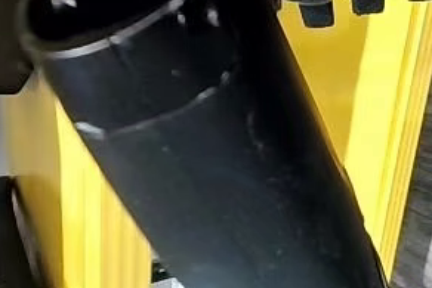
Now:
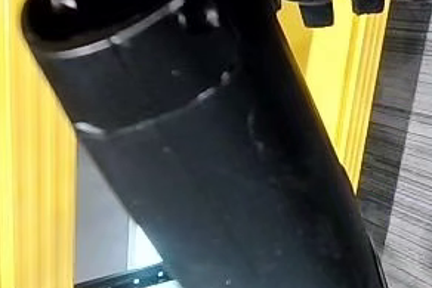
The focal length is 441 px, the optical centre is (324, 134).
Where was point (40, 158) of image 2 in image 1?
hidden
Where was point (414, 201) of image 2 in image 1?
out of view
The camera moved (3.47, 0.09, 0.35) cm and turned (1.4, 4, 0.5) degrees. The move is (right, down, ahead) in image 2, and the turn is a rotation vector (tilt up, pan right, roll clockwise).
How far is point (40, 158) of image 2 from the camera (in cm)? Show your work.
In image 1: hidden, so can't triangulate
Depth by eye ≈ 35.4 cm
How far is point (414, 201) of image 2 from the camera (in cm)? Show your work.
In image 1: out of view, so can't triangulate
Depth by eye ≈ 77.7 cm
